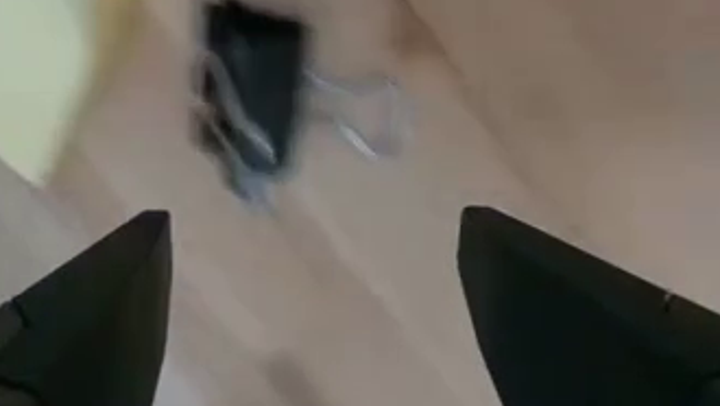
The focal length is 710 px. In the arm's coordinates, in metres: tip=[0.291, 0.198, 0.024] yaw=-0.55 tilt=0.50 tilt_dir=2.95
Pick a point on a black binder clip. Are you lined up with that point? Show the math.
Black binder clip: pixel (265, 94)
Where the gripper would land: (398, 145)
Offset right in the picture ~ -0.024 m
Offset up in the picture ~ 0.009 m
Picture right, in the arm's axes = (cos(yaw), sin(yaw)) = (cos(-0.55), sin(-0.55)) = (0.853, -0.523)
Picture up, in the arm's axes = (-sin(yaw), cos(yaw)) = (0.523, 0.853)
Move = offset right * picture right + offset up * picture up = -0.024 * (0.853, -0.523) + 0.009 * (0.523, 0.853) = (-0.016, 0.020) m
Target = tip + move = (0.291, 0.198) + (-0.016, 0.020) = (0.275, 0.218) m
Length of the move = sqrt((-0.016)**2 + 0.020**2) = 0.026 m
Lined up (within 0.02 m)? 0.026 >= 0.02, so no
